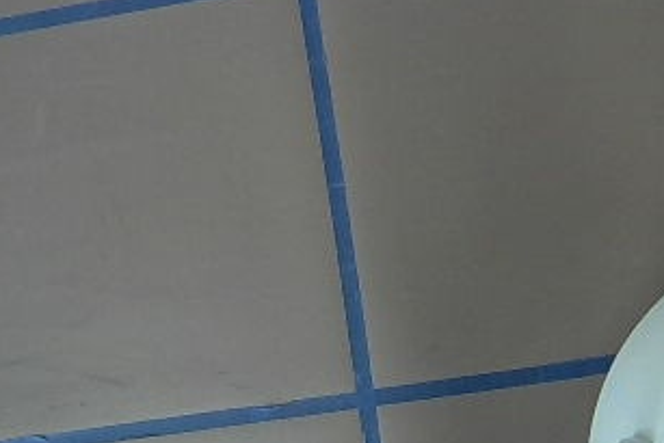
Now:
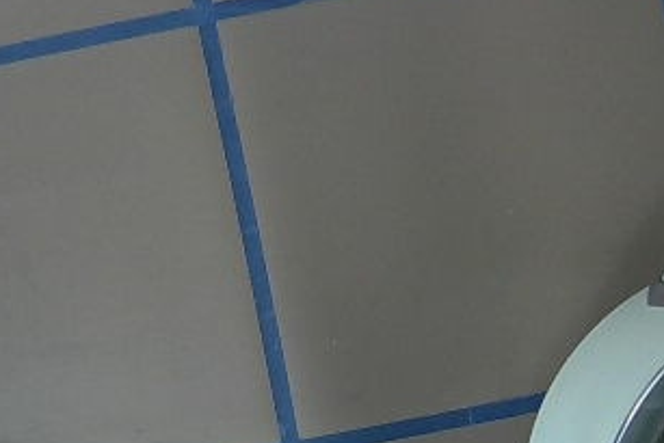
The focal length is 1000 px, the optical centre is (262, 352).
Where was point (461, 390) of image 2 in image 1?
[534, 347]
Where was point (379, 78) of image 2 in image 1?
[469, 41]
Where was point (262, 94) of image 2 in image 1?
[355, 53]
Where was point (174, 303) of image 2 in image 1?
[260, 252]
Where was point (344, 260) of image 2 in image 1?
[426, 217]
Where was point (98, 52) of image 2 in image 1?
[199, 8]
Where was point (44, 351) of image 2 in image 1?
[135, 292]
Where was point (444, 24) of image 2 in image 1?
out of view
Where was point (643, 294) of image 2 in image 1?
out of view
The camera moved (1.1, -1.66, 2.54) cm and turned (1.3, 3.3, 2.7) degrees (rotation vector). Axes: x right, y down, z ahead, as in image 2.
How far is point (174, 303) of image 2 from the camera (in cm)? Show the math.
Match in image 1: (260, 252)
Lens distortion: small
Corrected for the turn = (260, 252) rotated by (-1.3, -3.3, -2.7) degrees = (198, 276)
Shift in y = 276 - 303 = -27 px
Pixels from centre = 276 - 352 = -76 px
Depth = (focal length * move down - pixels from centre * move ahead) / shift = (1000 * (-1.66) - (-76) * 2.54) / (-27) = (-1660 - (-193.04)) / (-27) = -1466.96 / (-27) = 54.3 cm
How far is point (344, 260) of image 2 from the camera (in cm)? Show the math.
Match in image 1: (426, 217)
Lens distortion: small
Corrected for the turn = (426, 217) rotated by (-1.3, -3.3, -2.7) degrees = (361, 235)
Shift in y = 235 - 260 = -25 px
Pixels from centre = 235 - 352 = -117 px
Depth = (focal length * move down - pixels from centre * move ahead) / shift = (1000 * (-1.66) - (-117) * 2.54) / (-25) = (-1660 - (-297.18)) / (-25) = -1362.82 / (-25) = 54.5 cm
